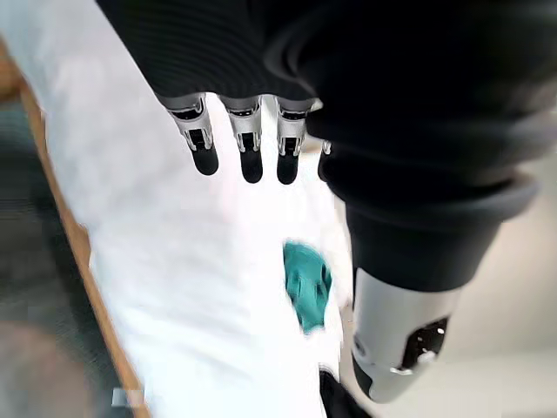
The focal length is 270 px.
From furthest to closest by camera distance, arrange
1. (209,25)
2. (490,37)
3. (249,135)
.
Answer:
(249,135) → (209,25) → (490,37)

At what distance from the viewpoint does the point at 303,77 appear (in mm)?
66

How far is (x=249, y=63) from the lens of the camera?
0.250ft

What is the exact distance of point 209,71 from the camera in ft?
0.268

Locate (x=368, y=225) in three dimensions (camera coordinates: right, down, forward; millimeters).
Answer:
(22, 0, 72)

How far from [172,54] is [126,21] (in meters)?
0.013

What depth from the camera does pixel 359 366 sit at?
10.0 centimetres

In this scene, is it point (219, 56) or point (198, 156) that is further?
point (198, 156)

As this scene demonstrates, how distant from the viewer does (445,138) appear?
0.053 m

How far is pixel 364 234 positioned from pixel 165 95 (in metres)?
0.085

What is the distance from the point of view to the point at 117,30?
75 mm

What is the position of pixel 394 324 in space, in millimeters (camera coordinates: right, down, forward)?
(32, 29, 80)

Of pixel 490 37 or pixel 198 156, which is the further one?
pixel 198 156

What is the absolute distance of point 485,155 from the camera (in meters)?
0.054

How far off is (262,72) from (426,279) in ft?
0.240

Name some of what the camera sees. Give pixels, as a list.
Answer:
- teal garment (306, 284)

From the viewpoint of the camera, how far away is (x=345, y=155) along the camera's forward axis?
0.070 m

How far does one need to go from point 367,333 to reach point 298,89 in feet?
0.266
